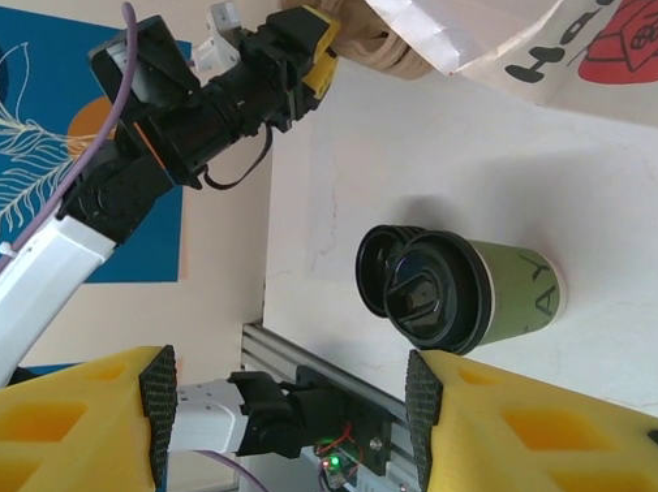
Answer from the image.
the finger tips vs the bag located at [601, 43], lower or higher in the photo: lower
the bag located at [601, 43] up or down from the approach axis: up
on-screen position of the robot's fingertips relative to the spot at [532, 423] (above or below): above
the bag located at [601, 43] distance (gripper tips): 0.150 m
